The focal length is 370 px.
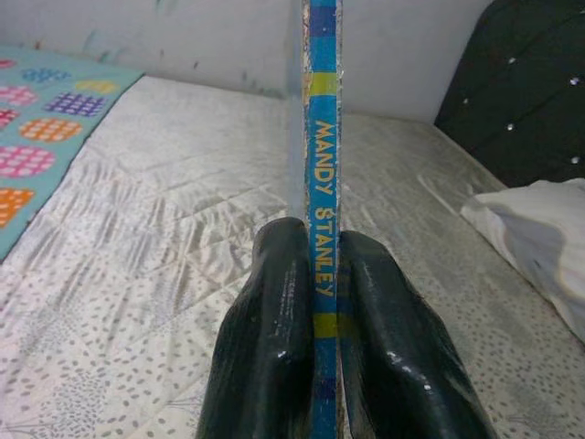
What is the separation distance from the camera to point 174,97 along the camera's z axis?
120.9 centimetres

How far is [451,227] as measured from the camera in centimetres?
91.5

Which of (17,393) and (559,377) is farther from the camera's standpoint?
(559,377)

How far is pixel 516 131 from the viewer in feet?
3.86

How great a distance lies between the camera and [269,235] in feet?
0.29

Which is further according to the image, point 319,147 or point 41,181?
point 41,181

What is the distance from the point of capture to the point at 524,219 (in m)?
0.81

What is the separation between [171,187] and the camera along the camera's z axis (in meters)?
0.79

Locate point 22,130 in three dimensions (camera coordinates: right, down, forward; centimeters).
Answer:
(-61.6, -20.2, 83.8)

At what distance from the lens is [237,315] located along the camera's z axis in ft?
0.22

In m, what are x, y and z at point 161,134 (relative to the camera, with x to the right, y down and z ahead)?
(-0.353, -0.223, 0.973)

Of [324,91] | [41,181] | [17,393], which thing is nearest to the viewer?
[324,91]

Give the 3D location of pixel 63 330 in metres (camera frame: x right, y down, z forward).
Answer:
(-0.293, 0.138, 0.469)

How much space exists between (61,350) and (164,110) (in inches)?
32.54

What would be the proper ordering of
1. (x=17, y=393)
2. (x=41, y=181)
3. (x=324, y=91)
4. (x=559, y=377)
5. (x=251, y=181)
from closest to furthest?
(x=324, y=91), (x=17, y=393), (x=559, y=377), (x=41, y=181), (x=251, y=181)

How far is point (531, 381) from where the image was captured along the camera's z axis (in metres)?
0.57

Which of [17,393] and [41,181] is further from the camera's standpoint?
[41,181]

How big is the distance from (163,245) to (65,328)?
0.20 m

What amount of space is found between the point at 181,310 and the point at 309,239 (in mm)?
495

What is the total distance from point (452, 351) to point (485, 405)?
21.90 inches

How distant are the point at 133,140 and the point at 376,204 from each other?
615mm

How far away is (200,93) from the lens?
4.254ft

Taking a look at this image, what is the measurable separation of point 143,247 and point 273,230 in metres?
0.59
